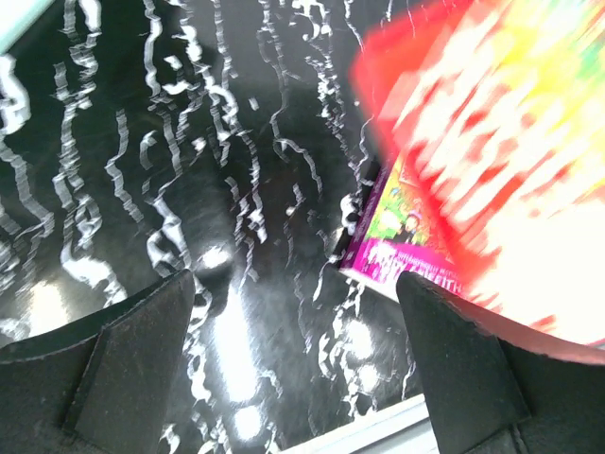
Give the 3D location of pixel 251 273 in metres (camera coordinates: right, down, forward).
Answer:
(-0.042, 0.035, 0.300)

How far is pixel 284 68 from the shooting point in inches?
12.72

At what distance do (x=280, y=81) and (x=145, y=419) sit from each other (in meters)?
0.288

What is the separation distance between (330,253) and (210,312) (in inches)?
4.48

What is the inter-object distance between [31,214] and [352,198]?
247mm

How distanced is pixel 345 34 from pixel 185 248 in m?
0.250

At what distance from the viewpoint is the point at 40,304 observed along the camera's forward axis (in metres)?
0.242

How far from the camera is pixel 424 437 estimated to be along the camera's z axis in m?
0.359

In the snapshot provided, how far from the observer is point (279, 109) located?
0.319 meters

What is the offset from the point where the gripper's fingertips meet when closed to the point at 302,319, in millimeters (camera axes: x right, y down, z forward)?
(0, 56, 165)

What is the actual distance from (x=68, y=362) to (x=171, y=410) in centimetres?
23.8

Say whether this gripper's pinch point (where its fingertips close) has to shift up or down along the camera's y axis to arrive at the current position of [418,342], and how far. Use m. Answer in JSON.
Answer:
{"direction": "down", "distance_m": 0.020}

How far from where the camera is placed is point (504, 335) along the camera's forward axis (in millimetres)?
82

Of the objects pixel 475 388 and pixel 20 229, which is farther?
pixel 20 229

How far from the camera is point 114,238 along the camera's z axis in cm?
26.2

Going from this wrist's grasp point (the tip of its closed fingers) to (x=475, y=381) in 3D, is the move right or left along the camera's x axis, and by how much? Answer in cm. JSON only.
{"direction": "right", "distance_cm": 4.2}

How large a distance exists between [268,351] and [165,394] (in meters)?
0.192

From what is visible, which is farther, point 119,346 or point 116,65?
point 116,65

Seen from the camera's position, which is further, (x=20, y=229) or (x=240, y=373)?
(x=240, y=373)

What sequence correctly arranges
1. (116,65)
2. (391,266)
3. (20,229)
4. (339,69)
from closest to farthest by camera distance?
(20,229) < (116,65) < (391,266) < (339,69)

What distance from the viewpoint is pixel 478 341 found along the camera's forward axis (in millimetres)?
84

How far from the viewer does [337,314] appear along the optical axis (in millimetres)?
328

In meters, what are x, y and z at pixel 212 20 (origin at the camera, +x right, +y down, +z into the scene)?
(-0.075, -0.173, 0.301)

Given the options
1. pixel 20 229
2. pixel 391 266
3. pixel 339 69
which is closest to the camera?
pixel 20 229

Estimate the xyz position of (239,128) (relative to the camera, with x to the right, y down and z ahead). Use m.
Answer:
(-0.053, -0.084, 0.304)

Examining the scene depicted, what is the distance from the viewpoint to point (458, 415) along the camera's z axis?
0.312 feet

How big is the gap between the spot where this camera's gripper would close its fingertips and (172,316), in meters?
0.051
